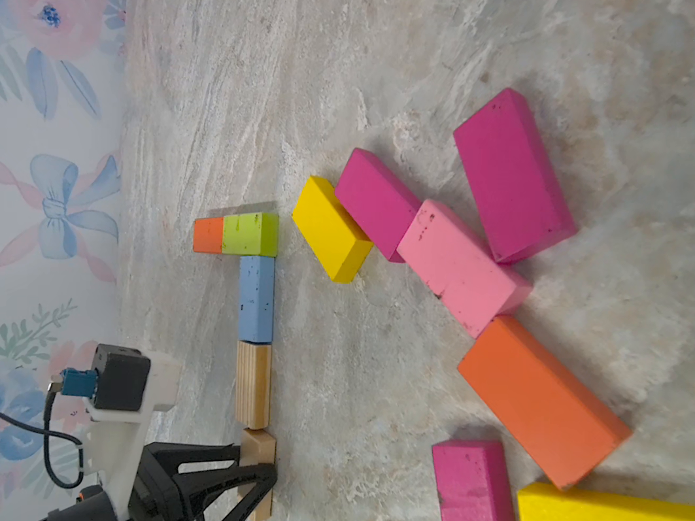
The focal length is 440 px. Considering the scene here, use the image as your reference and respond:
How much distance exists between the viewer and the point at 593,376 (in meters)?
0.167

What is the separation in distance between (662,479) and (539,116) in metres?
0.137

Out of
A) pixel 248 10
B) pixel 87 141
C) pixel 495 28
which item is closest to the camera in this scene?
pixel 495 28

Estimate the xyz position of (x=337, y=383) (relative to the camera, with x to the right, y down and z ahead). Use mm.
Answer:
(-8, 74, 275)

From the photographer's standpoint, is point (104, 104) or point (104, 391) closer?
point (104, 391)

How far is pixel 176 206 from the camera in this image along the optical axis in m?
0.488

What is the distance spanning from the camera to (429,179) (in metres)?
0.234

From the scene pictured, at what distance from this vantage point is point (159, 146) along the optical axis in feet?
1.750

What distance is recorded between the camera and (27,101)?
639 millimetres

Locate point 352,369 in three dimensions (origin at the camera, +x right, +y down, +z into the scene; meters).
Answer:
(0.002, 0.063, 0.265)

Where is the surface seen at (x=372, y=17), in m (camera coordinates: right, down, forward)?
(0.014, -0.132, 0.278)

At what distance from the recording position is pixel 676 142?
6.20 inches

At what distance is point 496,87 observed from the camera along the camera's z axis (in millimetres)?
211

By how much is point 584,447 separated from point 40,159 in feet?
2.478

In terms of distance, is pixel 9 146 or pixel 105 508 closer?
pixel 105 508

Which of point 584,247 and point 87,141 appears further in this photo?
point 87,141

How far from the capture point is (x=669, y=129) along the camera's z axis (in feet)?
0.523

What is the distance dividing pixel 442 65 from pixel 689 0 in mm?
101

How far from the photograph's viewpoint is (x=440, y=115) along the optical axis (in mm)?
233

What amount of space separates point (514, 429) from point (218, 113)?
0.363 meters

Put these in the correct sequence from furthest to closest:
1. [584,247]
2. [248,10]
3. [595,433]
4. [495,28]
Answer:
[248,10] → [495,28] → [584,247] → [595,433]

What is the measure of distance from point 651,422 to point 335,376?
0.560 feet
